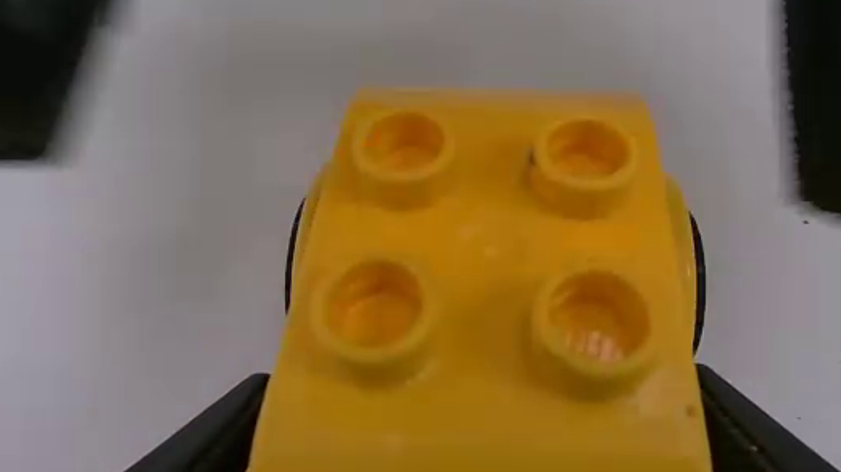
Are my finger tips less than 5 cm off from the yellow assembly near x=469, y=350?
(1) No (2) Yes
2
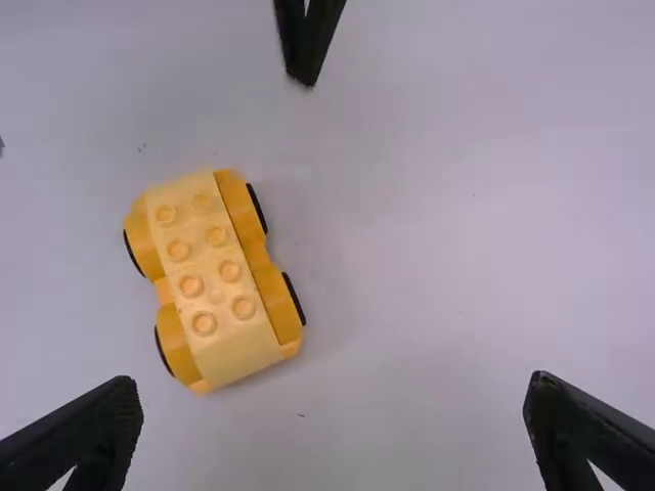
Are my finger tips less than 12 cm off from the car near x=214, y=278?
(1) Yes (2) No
1
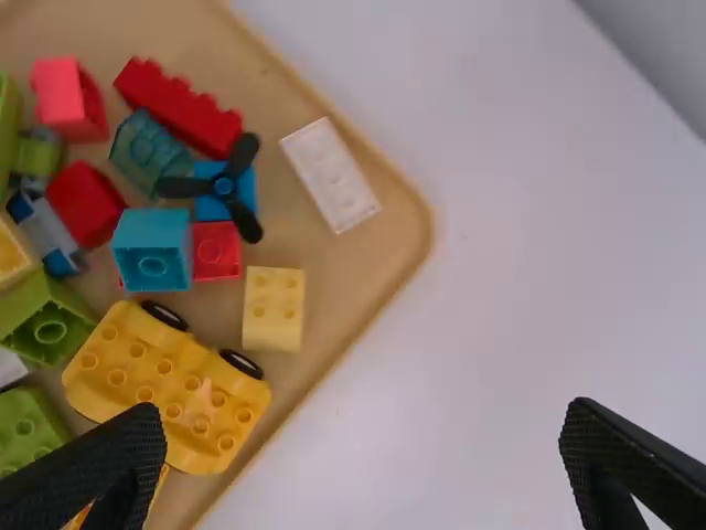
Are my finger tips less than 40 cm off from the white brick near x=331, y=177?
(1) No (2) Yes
2
